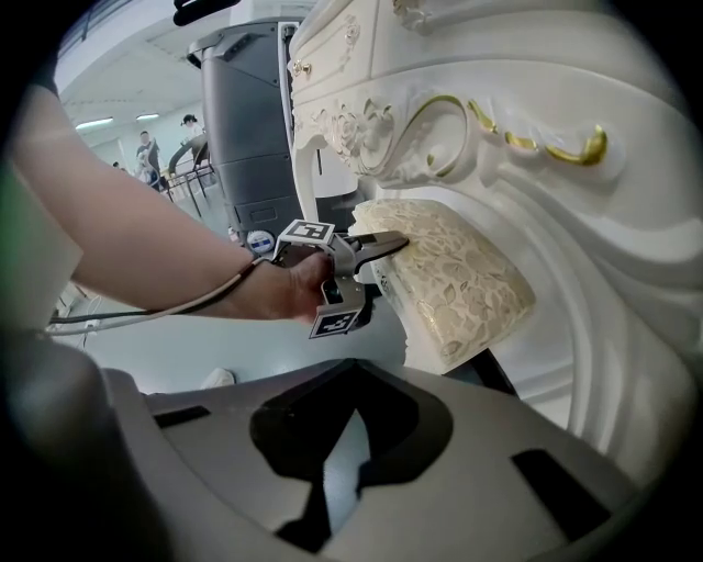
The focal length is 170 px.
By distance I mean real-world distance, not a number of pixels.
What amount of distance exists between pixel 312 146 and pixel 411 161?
1.058ft

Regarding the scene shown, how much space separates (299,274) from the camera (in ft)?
0.653

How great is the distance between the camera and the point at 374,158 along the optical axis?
10.9cm

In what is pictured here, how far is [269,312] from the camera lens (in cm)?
17.8

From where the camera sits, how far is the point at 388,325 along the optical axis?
2.031 ft

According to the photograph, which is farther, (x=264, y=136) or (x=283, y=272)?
(x=264, y=136)

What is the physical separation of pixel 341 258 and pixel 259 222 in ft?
2.308

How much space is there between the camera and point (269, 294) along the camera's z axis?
174 mm

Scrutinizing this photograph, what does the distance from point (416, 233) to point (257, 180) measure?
68.6 cm

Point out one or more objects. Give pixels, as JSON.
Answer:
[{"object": "tall grey machine", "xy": [247, 132]}, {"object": "cushion", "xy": [461, 273]}]

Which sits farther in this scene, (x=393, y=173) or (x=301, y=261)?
(x=301, y=261)

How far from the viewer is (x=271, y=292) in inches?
6.94

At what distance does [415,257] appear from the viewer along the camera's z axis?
0.230m

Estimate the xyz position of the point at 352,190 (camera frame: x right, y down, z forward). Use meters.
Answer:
(-0.013, -0.478, 0.811)

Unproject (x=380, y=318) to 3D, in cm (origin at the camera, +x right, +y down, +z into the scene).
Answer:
(10.1, 14.5, 63.5)

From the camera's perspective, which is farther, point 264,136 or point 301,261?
point 264,136

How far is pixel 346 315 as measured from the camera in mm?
183

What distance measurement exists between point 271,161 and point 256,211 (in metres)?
0.227
